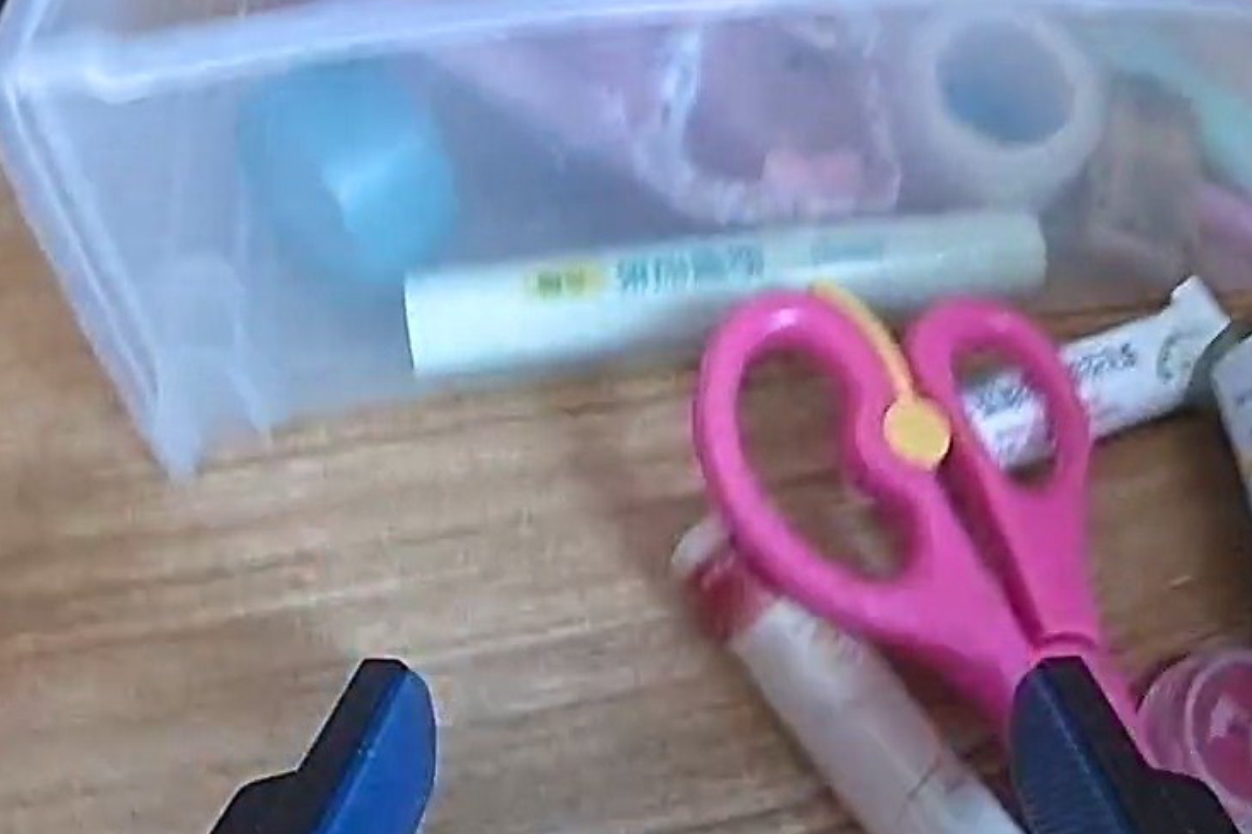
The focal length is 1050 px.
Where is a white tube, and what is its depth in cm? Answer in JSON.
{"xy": [940, 828], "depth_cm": 12.1}
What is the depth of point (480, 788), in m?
0.129
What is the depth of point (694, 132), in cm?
12.9
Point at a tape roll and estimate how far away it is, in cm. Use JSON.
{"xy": [996, 94], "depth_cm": 13.4}
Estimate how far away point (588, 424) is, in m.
0.164
